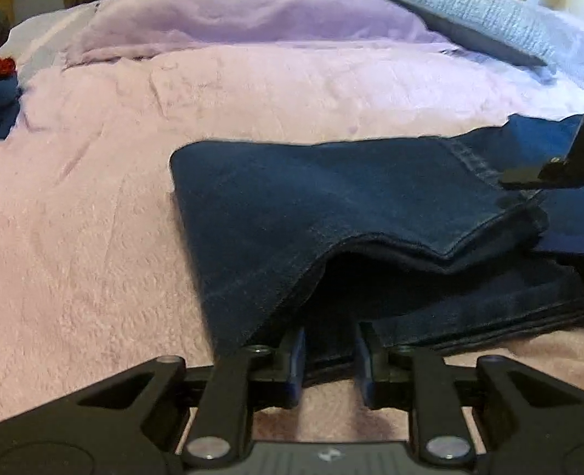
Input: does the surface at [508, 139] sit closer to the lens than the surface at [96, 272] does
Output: No
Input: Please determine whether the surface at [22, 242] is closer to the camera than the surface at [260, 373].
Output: No
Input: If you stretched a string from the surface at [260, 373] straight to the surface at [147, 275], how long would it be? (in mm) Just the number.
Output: 142
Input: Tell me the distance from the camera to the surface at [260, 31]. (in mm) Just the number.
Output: 619
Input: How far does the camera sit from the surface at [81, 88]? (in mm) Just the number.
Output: 476
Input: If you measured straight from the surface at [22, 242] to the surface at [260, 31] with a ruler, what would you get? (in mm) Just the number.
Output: 532
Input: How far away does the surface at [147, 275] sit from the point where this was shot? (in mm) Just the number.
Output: 219
